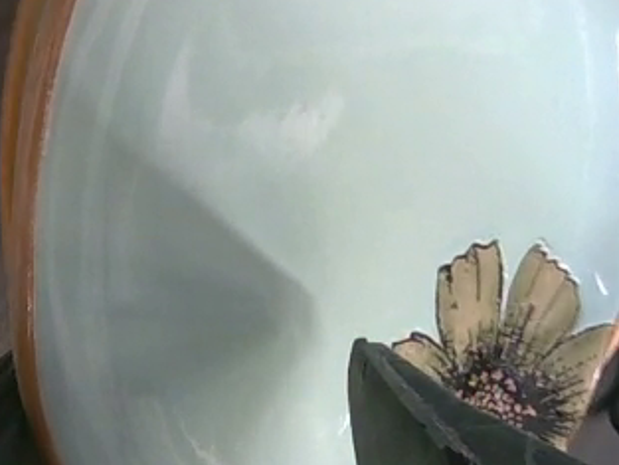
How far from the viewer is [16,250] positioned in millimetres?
114

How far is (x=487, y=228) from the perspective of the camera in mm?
217

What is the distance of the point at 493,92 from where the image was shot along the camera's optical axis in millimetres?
206

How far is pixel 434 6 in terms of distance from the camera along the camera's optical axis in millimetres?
187

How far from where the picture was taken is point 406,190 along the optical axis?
0.643 feet

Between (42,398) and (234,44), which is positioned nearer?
(42,398)

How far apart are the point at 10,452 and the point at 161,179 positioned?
5.7 centimetres

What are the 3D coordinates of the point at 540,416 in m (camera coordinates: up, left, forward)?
(-0.053, -0.066, 0.228)

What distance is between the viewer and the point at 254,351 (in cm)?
16.4

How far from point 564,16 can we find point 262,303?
114 mm

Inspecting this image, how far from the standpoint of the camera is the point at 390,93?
0.611 ft

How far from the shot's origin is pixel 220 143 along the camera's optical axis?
151mm

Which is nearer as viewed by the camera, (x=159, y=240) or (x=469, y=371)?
(x=159, y=240)

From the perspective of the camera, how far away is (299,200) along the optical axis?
0.17 m

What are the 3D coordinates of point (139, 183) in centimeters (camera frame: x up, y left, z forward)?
(0.9, 3.0, 13.4)

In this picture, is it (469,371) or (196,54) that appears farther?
(469,371)

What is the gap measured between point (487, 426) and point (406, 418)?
0.01 metres

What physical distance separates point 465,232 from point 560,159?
37mm

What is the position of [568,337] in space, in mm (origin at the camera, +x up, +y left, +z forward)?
(-31, -75, 234)

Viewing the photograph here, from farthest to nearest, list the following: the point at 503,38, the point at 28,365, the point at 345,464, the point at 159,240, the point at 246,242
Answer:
1. the point at 503,38
2. the point at 345,464
3. the point at 246,242
4. the point at 159,240
5. the point at 28,365

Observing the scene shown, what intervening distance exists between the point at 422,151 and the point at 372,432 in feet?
0.29

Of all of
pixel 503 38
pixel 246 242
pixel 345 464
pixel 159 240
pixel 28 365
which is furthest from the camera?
pixel 503 38

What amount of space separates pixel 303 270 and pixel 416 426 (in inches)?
3.04
